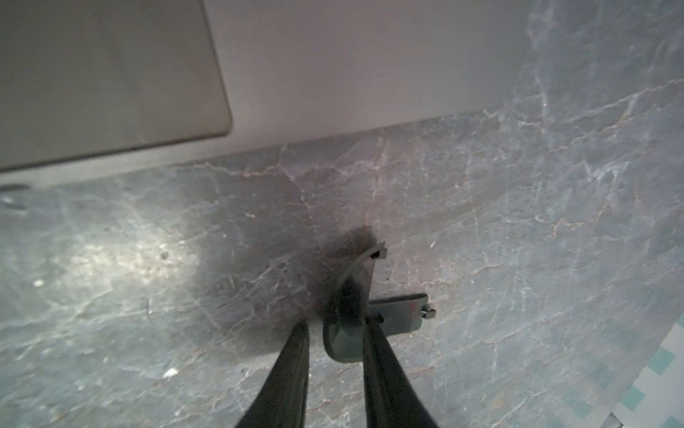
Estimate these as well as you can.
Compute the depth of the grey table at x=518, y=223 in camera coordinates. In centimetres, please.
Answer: Around 11.5cm
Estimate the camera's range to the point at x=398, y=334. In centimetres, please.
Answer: Around 11.7cm
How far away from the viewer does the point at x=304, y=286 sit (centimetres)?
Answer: Around 9.1cm
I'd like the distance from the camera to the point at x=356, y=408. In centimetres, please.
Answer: Around 12.8cm
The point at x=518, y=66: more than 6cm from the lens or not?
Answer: Yes
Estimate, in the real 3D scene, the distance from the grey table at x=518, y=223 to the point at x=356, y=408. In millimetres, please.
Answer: Around 122mm
